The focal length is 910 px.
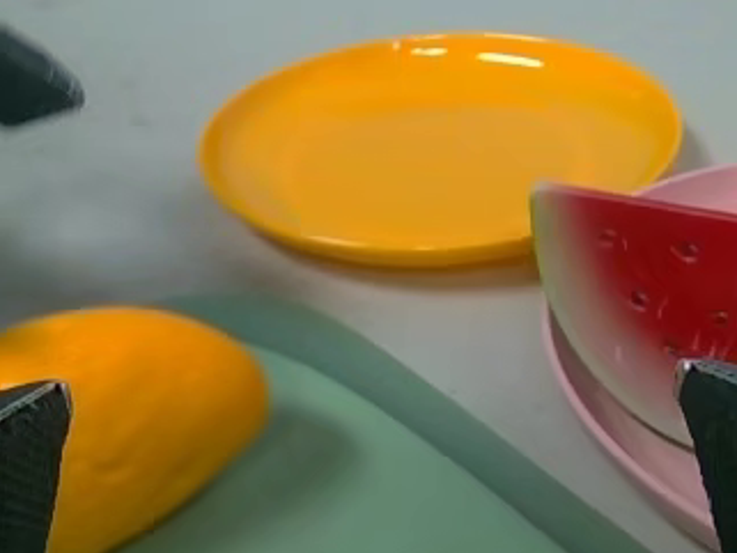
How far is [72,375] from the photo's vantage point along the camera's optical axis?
0.670 ft

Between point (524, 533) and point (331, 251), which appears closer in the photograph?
point (524, 533)

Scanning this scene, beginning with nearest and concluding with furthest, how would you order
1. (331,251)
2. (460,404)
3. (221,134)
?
(460,404)
(331,251)
(221,134)

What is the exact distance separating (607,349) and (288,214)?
153 millimetres

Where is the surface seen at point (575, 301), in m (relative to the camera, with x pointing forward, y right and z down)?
(0.250, 0.055, 0.007)

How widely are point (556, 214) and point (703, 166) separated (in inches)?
5.54

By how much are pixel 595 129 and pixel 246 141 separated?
5.89 inches

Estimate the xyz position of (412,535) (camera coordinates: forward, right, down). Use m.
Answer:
(0.221, 0.011, 0.064)

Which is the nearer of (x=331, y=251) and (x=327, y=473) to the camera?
(x=327, y=473)

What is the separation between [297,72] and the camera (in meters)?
0.45

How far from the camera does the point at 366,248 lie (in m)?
0.32

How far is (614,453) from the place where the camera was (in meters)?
0.22

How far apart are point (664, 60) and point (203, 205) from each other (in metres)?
0.23

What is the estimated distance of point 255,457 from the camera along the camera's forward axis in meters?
0.25

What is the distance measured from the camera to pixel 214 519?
0.23 metres

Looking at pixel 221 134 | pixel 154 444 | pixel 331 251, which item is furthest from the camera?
pixel 221 134

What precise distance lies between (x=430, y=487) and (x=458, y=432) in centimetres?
2.2

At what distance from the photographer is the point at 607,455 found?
0.24m

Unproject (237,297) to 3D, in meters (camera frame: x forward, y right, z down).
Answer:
(0.315, -0.046, 0.007)

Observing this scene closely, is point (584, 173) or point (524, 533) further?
point (584, 173)

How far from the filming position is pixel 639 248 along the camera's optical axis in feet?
0.79

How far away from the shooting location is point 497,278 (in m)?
0.31

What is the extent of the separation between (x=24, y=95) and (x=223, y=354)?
9.0 centimetres
